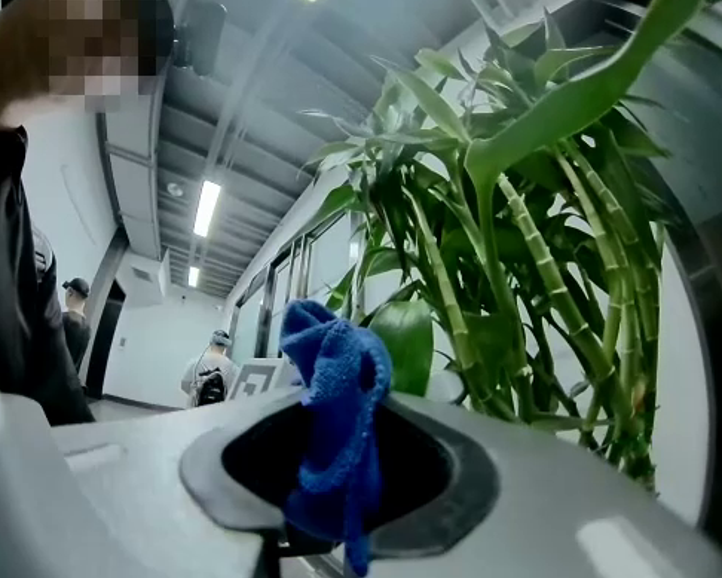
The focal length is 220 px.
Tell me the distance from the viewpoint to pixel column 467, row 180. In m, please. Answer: Roughly 0.257 m from the viewpoint.
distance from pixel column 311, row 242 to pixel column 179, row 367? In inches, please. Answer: I'd say 187.2 in.
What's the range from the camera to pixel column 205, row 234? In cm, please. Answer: Estimated at 277.0 cm.
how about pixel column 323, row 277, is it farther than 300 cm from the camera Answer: no
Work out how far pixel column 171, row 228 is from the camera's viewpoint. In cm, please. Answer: 301.5 cm.
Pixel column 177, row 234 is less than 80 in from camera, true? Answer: no
